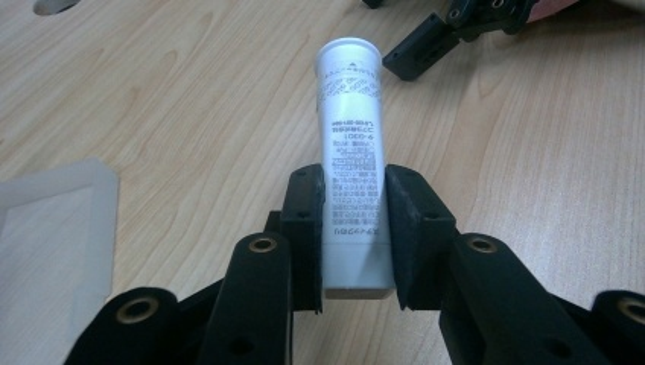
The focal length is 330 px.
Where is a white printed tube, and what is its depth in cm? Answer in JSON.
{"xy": [356, 254], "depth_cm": 9.0}
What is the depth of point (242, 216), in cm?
17.5
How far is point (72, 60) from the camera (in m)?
0.263
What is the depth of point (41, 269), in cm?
17.2
